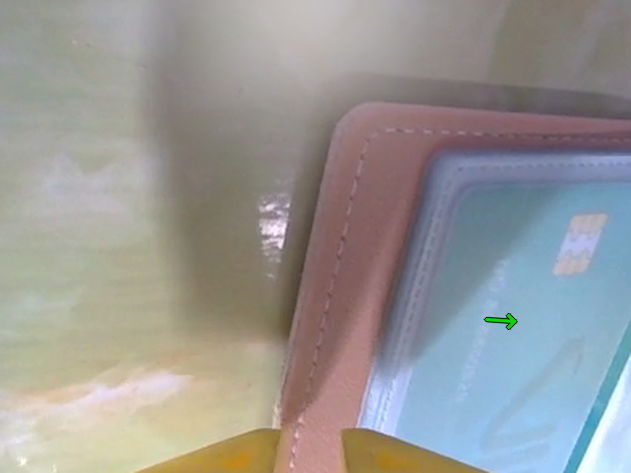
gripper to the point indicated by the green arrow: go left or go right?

Right.

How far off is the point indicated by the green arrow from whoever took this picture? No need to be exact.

11 cm.

